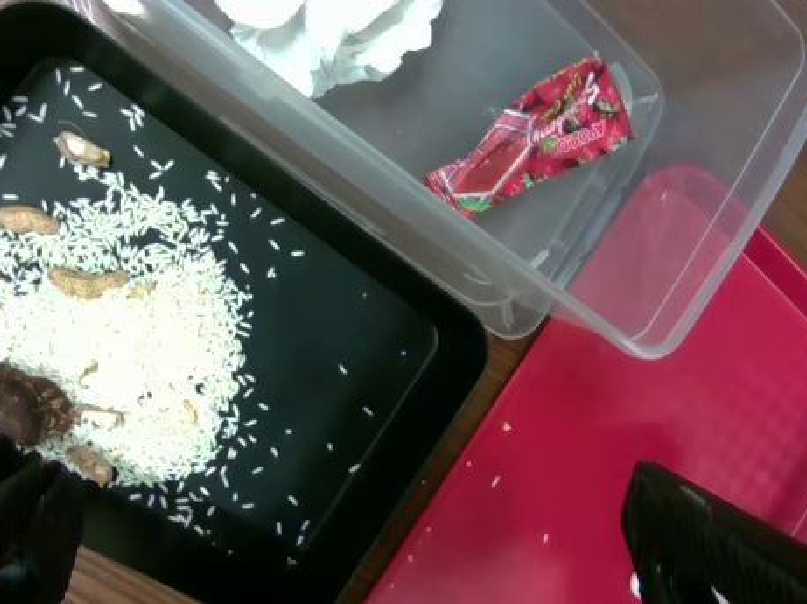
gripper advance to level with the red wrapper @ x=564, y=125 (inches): 10.1
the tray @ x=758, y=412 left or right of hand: right
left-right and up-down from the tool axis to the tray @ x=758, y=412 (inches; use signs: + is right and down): [11.4, 7.1]
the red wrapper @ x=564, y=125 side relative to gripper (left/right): right
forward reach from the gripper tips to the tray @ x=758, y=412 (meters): 0.251
